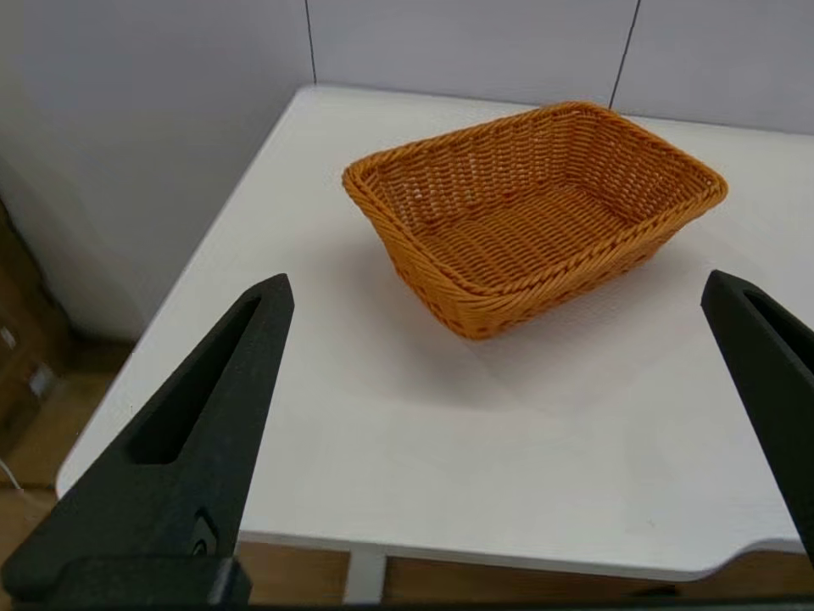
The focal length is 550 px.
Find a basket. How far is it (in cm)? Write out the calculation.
Location: (520, 206)
Endpoints: (502, 118), (586, 291)
Apparent span = sqrt((586 - 502)**2 + (291 - 118)**2) = 192 px
Actual span ~ 18.4 cm
Depth = focal length * actual span / apparent span = 550 * 18.4 / 192 = 52.7 cm
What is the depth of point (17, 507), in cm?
100.9
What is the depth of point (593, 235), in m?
0.545
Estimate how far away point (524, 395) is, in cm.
41.1
